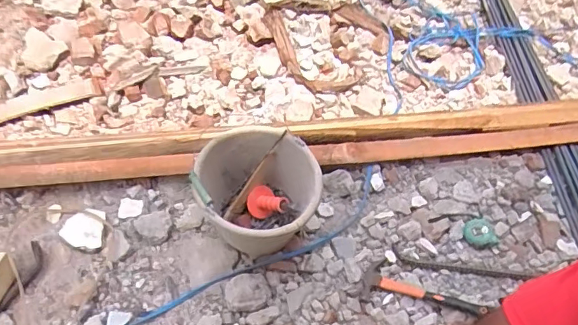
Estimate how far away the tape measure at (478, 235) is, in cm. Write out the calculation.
Opposite edges: (463, 237), (498, 237)
Real size ≈ 8.4 cm
Apparent size = 498 - 463 = 35 px
Focal length ≈ 480 px
Depth = focal length * real size / apparent size = 480 * 8.4 / 35 = 115.2 cm
